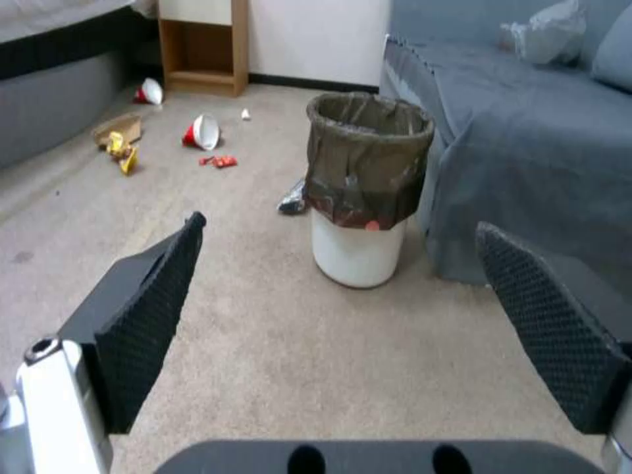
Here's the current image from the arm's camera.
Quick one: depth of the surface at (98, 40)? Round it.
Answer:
Approx. 122 centimeters
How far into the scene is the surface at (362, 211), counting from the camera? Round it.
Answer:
Approx. 56 centimeters
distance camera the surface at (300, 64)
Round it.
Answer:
Approx. 188 centimeters
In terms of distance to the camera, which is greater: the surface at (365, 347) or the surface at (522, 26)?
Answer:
The surface at (522, 26)
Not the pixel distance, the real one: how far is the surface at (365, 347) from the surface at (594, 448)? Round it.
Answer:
Approx. 34 centimeters
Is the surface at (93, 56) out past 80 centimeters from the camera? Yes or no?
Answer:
Yes
